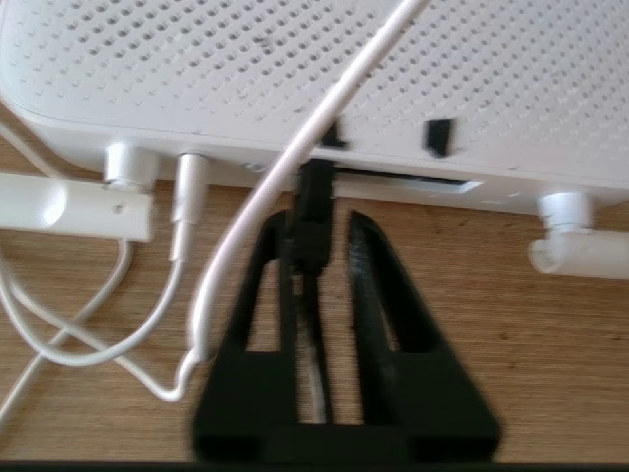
How far is the router near 329,75 from me, looking through this camera, in cm?
=> ~12.2 cm
Point 78,170 and point 601,333: which is further from the camera?
=> Point 601,333
Estimate the distance from the camera to point 21,20. Measure in cm.
=> ~10.9 cm
Point 87,27 vs point 534,50, which is nearer the lens?
=> Point 87,27
Give me the range from the camera to point 89,149. Measure in cm.
=> ~12.3 cm
